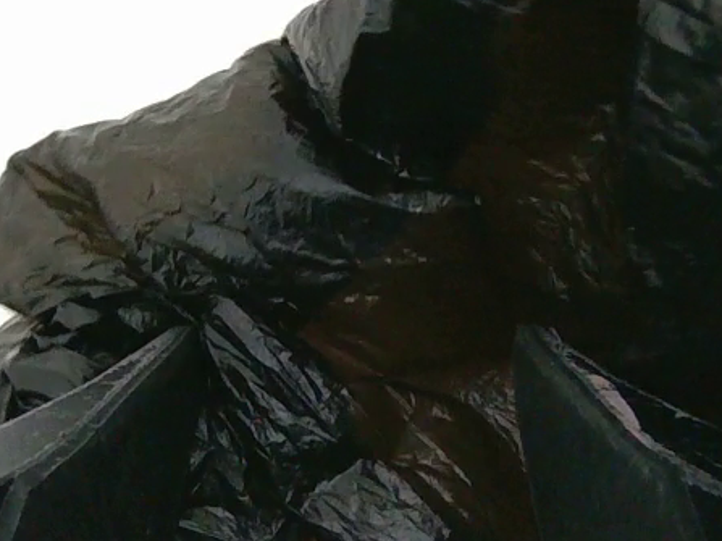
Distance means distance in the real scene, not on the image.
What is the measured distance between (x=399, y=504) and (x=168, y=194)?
7.5 cm

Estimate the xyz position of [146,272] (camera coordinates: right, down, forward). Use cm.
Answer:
(-4.1, 0.0, 13.4)

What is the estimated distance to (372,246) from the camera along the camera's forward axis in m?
0.131

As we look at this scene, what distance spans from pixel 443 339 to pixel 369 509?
0.116 ft

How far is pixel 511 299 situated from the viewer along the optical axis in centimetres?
14.1

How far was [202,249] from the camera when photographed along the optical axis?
0.436 feet

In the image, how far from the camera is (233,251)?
13.2 centimetres

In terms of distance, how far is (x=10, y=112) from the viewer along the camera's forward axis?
0.302m

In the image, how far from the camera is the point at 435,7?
116 millimetres

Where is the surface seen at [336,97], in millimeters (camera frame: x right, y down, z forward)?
(-5, -32, 129)

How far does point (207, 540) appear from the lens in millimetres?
130

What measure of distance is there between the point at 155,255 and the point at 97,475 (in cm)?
5.3

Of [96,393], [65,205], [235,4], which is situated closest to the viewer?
[96,393]

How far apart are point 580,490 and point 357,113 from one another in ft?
0.244

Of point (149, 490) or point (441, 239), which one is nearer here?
point (149, 490)

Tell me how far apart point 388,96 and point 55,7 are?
0.247m

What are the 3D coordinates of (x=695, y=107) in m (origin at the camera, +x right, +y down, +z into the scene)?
(0.053, -0.026, 0.109)

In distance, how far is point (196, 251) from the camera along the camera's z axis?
0.133m

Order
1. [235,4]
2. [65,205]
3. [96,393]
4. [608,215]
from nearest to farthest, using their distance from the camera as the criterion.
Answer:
[96,393] → [608,215] → [65,205] → [235,4]

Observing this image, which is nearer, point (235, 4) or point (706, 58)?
point (706, 58)

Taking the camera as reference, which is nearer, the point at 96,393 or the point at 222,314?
the point at 96,393

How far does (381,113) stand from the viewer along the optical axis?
0.421 feet

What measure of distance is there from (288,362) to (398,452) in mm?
28
